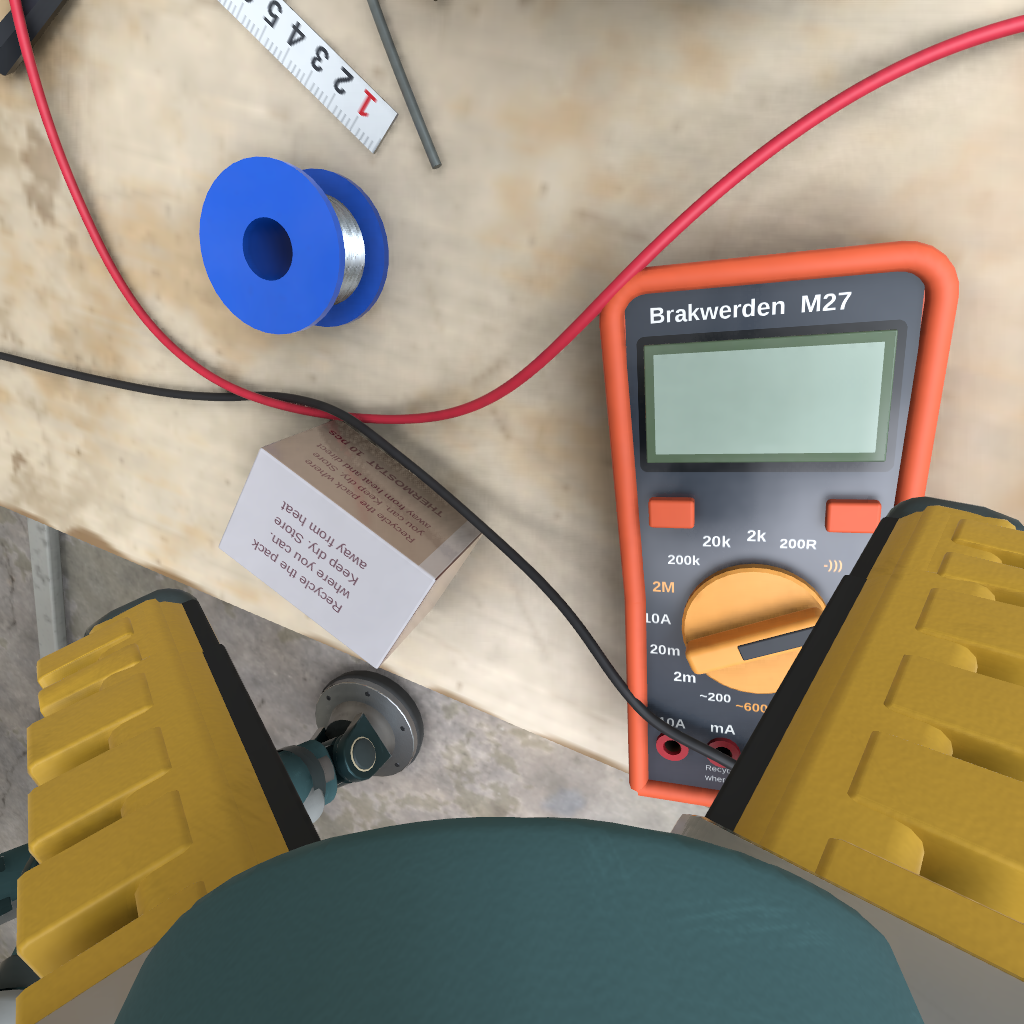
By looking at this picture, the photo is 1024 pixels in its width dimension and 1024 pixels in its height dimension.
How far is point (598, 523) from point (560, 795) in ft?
1.257

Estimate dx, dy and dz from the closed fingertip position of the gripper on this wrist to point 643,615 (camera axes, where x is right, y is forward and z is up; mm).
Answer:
(35, 75, -12)

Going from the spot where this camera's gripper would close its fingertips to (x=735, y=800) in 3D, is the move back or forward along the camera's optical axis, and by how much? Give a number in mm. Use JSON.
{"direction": "back", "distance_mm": 53}

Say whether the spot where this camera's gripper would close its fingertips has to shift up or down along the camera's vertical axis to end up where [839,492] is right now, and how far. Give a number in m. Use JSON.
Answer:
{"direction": "up", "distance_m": 0.024}

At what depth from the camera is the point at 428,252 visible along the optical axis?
0.703ft

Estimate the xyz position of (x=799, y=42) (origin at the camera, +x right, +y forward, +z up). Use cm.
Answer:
(7.3, 16.6, 11.9)

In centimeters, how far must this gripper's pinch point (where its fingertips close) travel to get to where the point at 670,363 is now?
8.3

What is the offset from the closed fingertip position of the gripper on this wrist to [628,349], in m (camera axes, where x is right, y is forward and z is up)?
(0.026, 0.052, 0.061)

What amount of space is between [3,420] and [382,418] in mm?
204

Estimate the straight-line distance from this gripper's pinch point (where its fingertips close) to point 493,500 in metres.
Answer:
0.123

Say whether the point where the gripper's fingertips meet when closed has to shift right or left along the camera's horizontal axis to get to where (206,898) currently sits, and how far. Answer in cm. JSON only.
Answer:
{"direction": "left", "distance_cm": 2.6}

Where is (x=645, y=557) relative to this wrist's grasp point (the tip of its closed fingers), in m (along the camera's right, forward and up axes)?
(0.034, 0.070, 0.006)

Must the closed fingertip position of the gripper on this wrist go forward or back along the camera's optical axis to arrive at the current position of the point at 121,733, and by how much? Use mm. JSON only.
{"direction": "back", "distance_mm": 34}

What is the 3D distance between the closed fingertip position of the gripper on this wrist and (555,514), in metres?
0.117

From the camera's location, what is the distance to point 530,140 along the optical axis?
0.634 feet

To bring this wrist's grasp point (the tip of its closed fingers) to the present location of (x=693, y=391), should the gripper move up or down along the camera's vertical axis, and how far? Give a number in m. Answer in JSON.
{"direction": "up", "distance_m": 0.049}

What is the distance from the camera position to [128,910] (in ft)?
0.212

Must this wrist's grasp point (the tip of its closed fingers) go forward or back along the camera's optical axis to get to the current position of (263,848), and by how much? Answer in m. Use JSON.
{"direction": "back", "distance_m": 0.051}

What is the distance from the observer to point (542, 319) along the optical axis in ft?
0.689

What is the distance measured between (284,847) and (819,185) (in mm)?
193
